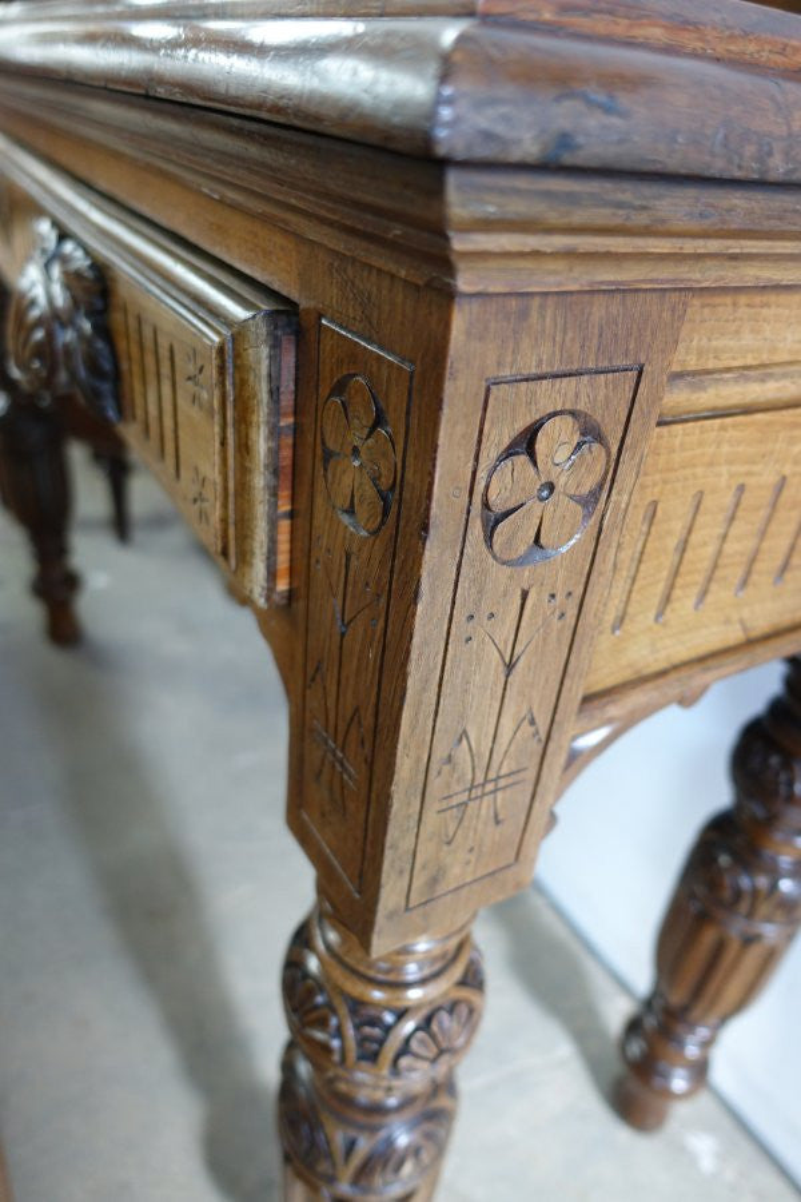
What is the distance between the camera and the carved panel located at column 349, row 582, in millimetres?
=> Roughly 371 mm from the viewpoint.
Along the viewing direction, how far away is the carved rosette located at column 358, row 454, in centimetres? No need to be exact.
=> Around 35 cm.
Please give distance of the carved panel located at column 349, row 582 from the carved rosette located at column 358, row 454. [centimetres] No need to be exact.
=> My estimate is 4 cm.
